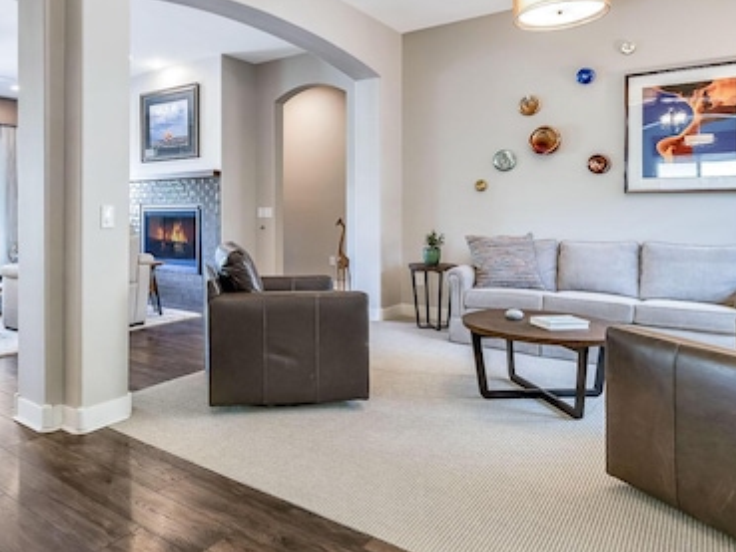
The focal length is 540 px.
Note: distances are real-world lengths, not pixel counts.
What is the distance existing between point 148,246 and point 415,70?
4007mm

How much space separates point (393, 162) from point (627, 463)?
3900mm

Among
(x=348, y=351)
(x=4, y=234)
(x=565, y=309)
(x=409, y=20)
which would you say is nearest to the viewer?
(x=348, y=351)

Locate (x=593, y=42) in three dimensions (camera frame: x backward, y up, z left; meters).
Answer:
(-4.94, 2.06, -1.91)

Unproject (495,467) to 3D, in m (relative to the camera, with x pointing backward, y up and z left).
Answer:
(-2.57, -0.81, -0.51)

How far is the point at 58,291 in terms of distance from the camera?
2.52m

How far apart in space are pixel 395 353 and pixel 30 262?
2.73m

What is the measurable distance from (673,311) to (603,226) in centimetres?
118

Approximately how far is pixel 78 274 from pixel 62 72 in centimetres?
103

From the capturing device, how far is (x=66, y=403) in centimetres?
260

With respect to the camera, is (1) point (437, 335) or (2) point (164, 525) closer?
(2) point (164, 525)

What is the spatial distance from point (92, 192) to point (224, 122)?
386cm

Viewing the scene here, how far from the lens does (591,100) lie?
5.00 m

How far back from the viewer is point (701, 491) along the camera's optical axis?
2140 mm

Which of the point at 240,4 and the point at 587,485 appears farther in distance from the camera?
the point at 240,4

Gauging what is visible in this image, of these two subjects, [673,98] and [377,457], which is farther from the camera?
[673,98]

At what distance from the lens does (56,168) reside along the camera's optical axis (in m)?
2.44

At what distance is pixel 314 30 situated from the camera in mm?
4223

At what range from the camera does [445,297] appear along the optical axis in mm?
5751

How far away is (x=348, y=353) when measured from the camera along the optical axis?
3064 mm

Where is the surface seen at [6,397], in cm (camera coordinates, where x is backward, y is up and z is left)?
(-295, -73, 214)

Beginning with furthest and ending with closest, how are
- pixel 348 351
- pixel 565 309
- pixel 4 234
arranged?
pixel 4 234 → pixel 565 309 → pixel 348 351

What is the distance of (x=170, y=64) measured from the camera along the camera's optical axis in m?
6.24
